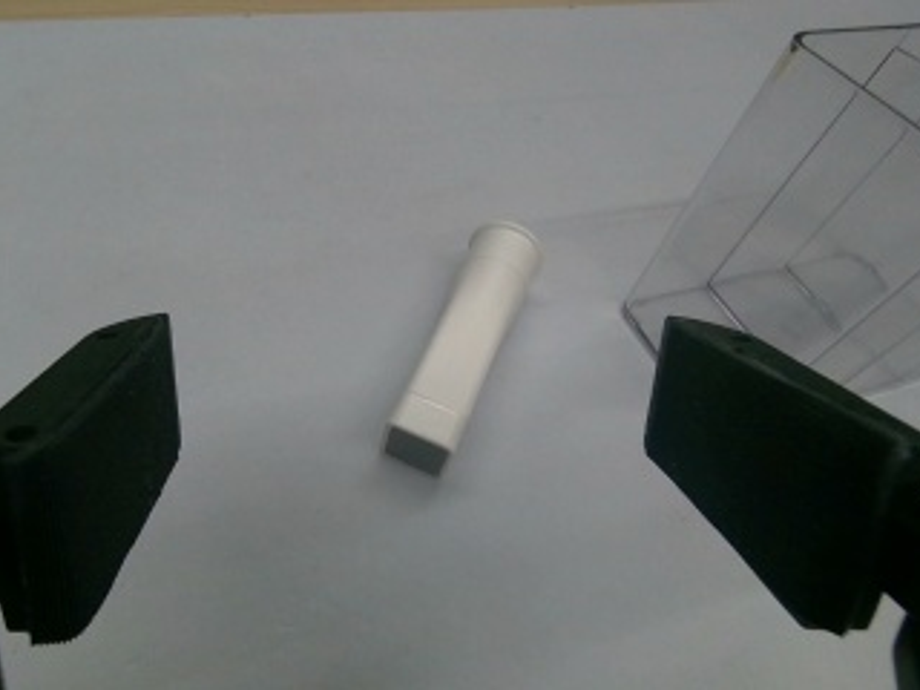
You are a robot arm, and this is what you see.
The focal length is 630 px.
### To grasp the white tube at <464, 343>, what opening width is needed?
1.9 cm

### Give the depth of the white tube at <464, 343> relative to the camera.
18.6 cm

